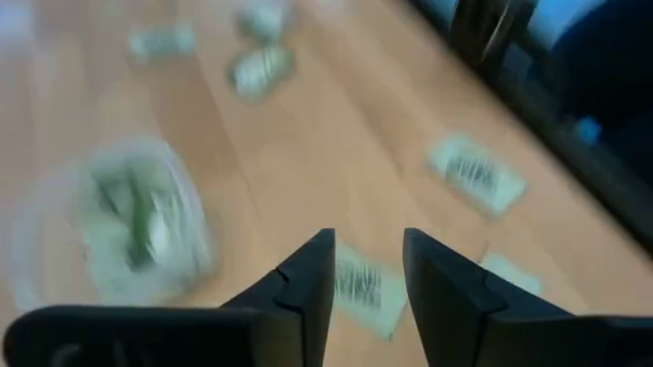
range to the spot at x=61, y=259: 0.213 m
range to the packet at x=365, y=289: 0.185 m
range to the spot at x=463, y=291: 0.065 m
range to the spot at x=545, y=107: 0.226 m
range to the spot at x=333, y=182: 0.221 m
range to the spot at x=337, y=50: 0.277 m
